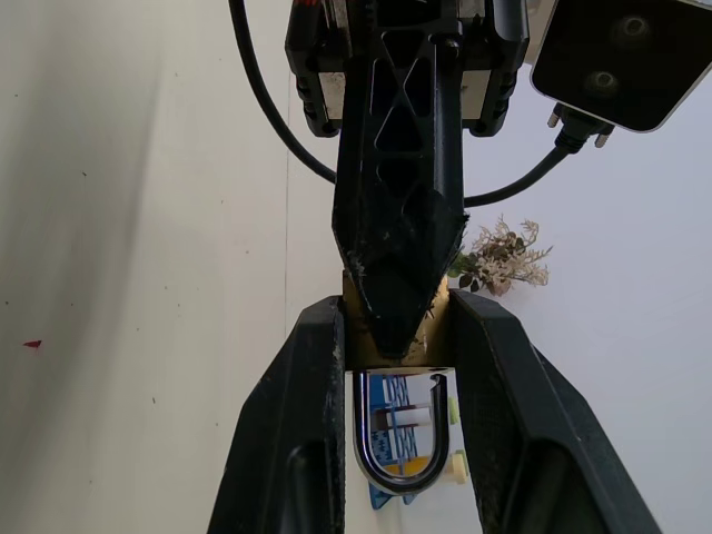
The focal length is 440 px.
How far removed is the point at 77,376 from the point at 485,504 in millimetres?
171

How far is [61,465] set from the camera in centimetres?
16.3

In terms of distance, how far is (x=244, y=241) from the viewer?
33.3cm

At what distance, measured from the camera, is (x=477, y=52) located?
110mm

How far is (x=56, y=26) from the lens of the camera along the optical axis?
204 mm

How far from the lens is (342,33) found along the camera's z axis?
0.109 metres

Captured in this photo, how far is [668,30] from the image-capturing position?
11.8 cm

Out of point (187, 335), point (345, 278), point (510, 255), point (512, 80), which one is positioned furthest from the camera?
point (510, 255)

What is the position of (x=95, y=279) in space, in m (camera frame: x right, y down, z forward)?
(-0.116, 0.006, 0.197)

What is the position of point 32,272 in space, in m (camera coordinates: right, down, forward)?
(-0.124, 0.002, 0.169)

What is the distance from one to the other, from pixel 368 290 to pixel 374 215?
1.6 centimetres

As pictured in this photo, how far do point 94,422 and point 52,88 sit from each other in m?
0.149

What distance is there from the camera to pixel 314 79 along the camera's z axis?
11.9 centimetres

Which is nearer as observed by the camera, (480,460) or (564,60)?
(480,460)

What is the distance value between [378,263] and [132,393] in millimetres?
169

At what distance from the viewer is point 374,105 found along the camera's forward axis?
0.096 meters

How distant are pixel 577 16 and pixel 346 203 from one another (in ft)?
0.312

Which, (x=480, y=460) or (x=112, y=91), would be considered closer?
(x=480, y=460)

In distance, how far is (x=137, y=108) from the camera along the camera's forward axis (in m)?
0.248

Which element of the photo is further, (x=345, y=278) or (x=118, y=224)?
(x=118, y=224)

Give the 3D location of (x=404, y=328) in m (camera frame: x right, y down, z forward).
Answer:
(0.010, 0.012, 0.084)

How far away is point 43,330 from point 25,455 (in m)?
0.045

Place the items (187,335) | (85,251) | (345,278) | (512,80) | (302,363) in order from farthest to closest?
(187,335) → (85,251) → (512,80) → (345,278) → (302,363)
